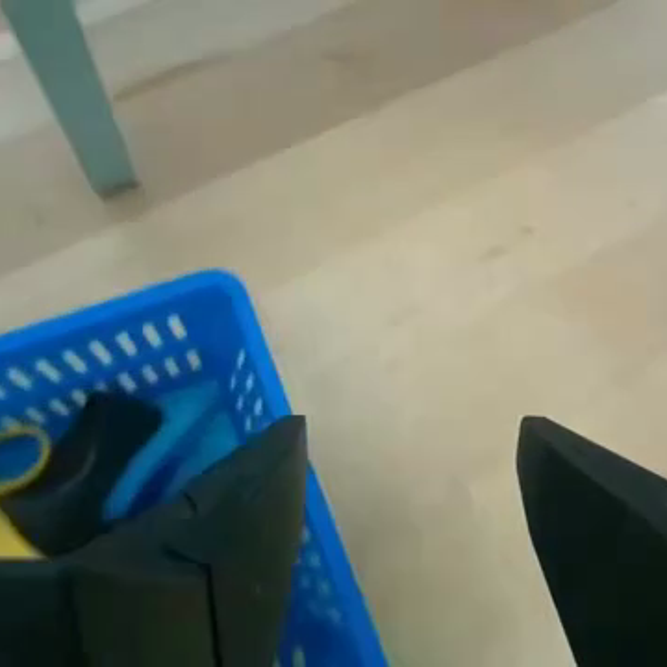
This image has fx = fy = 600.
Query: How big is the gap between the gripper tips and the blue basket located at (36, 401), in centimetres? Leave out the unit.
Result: 11.6
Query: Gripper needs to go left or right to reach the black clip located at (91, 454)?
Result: left
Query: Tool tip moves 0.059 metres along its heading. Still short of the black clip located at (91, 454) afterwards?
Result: no
